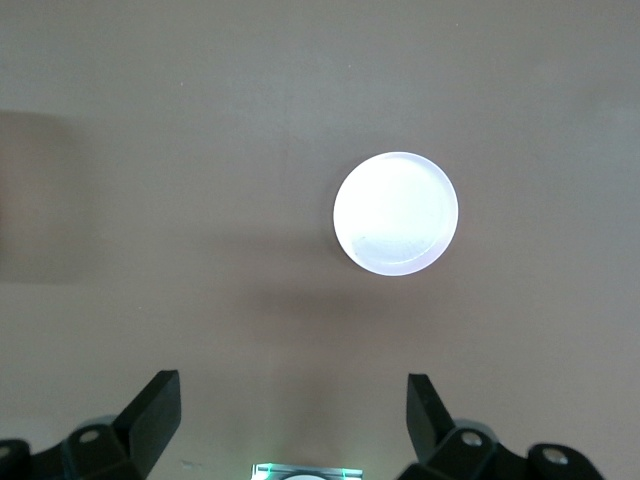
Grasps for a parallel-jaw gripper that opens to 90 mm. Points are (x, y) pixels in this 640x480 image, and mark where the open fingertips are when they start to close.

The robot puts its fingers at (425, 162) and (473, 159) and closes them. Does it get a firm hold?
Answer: No

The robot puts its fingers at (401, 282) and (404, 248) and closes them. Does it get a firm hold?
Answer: Yes

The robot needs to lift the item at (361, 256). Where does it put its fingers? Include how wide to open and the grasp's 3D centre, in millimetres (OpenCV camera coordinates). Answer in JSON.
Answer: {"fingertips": [[417, 182], [435, 157]], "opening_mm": 45, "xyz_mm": [155, -106, 575]}

